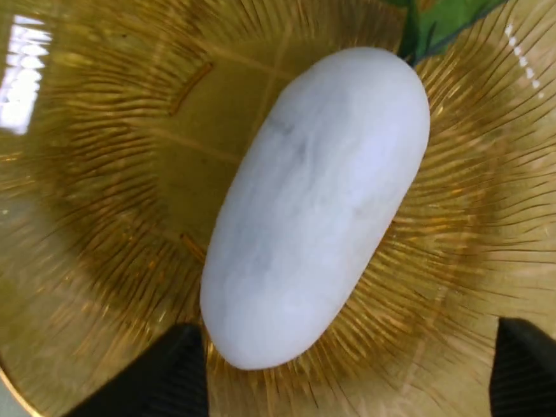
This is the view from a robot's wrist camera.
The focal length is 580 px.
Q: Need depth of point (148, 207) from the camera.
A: 24.7 cm
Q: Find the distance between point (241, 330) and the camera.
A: 18.3 cm
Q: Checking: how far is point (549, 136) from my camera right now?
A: 20.8 cm
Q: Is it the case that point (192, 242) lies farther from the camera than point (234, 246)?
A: Yep
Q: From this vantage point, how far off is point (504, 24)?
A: 20.2 cm
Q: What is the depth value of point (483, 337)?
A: 21.5 cm
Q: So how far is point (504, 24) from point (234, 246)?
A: 12.4 cm
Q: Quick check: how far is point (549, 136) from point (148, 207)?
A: 16.1 cm
